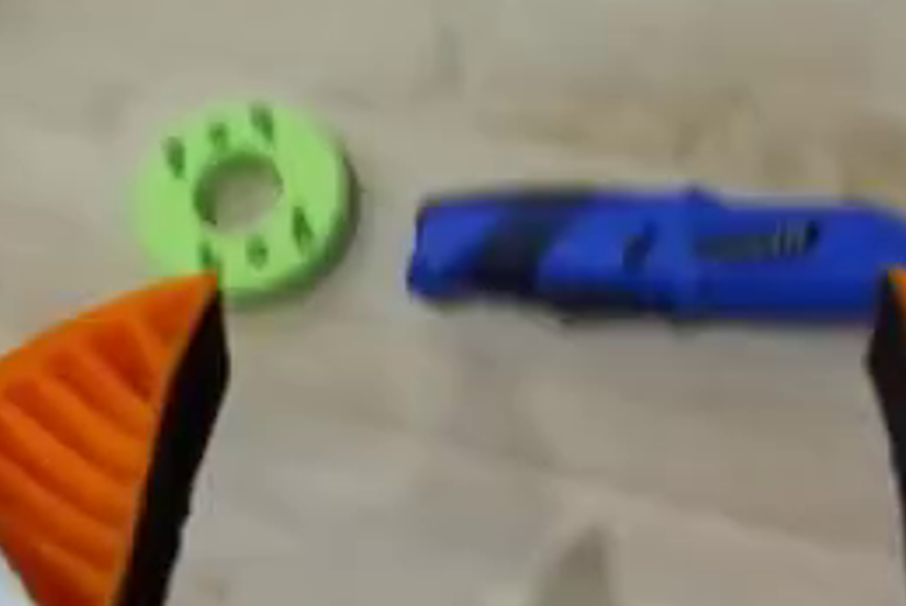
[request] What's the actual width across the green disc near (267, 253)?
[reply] ~9.0 cm
